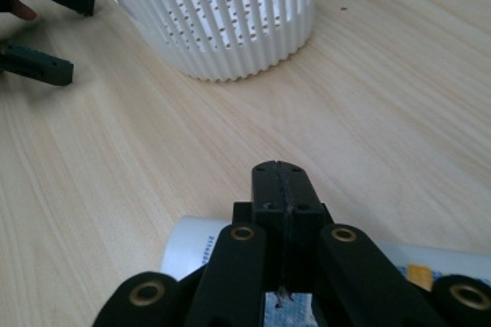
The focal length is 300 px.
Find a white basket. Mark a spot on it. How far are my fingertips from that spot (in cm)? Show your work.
Where the fingertips would meet: pixel (269, 180), depth ≈ 11.2 cm
White basket: pixel (221, 38), depth ≈ 17.2 cm
Forward = object depth − fingertip depth = 17.2 − 11.2 = 6.0 cm
Right of the fingertips ≈ -2.3 cm
Down from the fingertips ≈ -7.9 cm
Total distance = √(forward² + right² + down²) = √(6.0² + (-2.3)² + (-7.9)²) = 10.2 cm
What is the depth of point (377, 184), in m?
0.156
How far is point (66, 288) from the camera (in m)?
0.166
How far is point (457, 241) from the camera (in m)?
0.137
